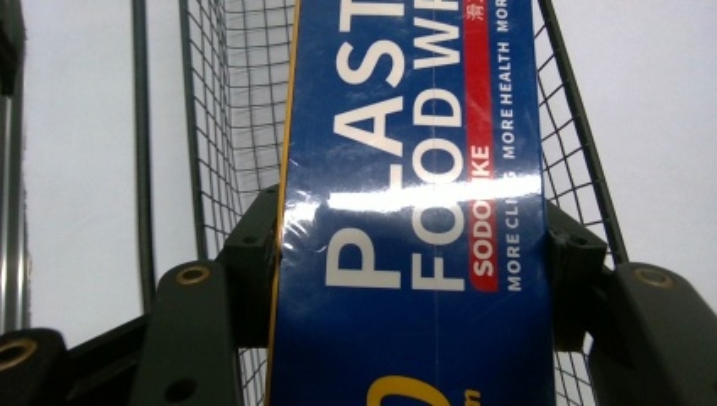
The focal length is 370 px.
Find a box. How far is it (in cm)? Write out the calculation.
Pixel: (411, 320)
Opposite edges: (283, 203), (543, 203)
Size in the image = 543 - 283 = 260 px
Actual size ~ 5.4 cm
Depth = focal length * actual size / size in the image = 370 * 5.4 / 260 = 7.7 cm
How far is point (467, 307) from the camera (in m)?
0.071
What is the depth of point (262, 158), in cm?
22.2
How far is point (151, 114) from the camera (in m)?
0.230
